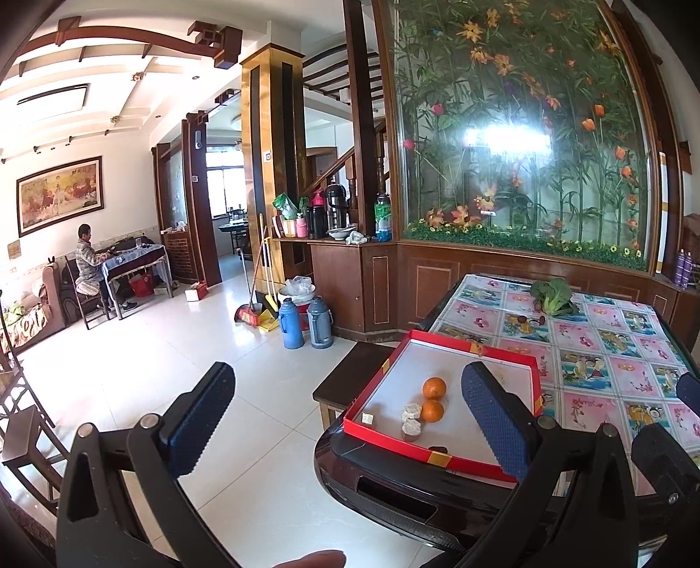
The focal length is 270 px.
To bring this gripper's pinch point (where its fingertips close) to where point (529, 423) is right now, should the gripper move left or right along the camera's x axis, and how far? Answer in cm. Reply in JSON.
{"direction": "right", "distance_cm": 5.7}

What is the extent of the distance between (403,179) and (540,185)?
882mm

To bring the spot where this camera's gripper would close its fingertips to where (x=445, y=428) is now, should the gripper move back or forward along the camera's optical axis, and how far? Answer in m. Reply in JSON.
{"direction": "forward", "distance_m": 0.182}

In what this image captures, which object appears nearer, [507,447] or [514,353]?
[507,447]

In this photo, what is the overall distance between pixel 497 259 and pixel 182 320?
9.283 feet

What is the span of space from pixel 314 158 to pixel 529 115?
5.32 m

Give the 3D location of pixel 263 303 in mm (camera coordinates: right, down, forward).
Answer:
(-784, 147, 2437)

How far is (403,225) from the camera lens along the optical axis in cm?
171.7

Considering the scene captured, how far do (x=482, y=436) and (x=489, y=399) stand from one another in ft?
0.95

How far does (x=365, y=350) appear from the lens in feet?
3.28

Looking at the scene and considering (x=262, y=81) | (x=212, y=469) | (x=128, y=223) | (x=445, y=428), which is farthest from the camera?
(x=128, y=223)

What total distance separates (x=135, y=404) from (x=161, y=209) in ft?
12.49

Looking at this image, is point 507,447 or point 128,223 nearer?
point 507,447

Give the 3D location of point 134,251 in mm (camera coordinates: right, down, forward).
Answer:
(-2796, -490, 2707)

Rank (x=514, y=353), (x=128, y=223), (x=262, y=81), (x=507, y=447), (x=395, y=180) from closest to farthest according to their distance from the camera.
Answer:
(x=507, y=447), (x=514, y=353), (x=395, y=180), (x=262, y=81), (x=128, y=223)

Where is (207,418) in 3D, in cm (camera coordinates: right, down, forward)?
(-5.1, 4.7, 8.0)

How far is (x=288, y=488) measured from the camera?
859mm

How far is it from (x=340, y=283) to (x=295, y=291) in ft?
1.39

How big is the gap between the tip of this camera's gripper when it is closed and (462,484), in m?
0.25

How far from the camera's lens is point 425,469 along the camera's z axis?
258 millimetres

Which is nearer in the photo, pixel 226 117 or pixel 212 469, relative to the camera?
pixel 212 469

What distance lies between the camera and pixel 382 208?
1.66 meters

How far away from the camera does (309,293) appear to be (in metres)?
2.04

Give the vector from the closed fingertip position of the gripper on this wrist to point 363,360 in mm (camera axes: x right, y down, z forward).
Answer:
(61, 226, 814)

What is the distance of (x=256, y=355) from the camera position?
1.85 m

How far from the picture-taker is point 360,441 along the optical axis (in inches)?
12.10

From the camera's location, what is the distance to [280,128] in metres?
1.94
